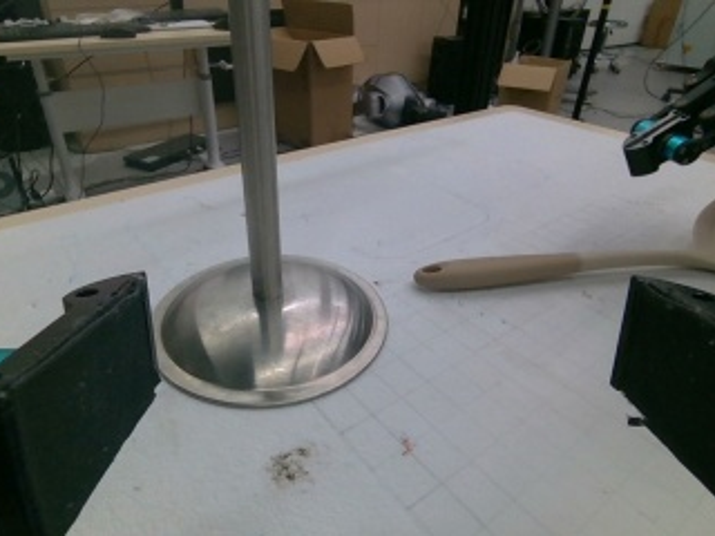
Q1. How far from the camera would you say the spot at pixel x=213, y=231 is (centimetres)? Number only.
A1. 41.0

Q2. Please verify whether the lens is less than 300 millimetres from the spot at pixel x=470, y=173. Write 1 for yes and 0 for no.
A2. 0

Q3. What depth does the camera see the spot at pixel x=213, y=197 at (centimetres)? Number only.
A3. 46.8

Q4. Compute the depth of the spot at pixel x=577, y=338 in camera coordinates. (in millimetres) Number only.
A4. 307

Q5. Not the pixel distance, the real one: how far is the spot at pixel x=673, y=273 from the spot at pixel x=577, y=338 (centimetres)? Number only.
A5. 13.1

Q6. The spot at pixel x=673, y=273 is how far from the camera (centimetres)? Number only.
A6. 37.7

